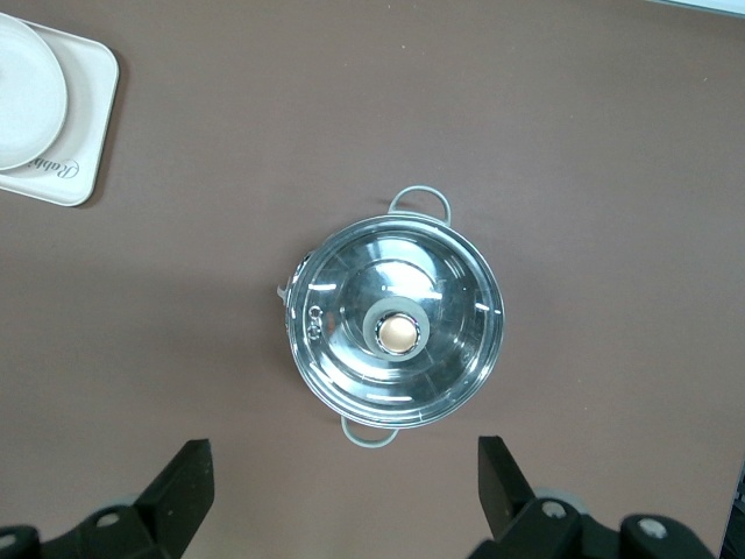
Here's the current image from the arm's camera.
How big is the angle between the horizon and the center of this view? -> 85°
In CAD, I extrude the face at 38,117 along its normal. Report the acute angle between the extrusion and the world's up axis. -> 1°
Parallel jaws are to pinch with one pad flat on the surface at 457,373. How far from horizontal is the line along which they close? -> 24°
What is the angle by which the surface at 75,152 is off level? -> 0°
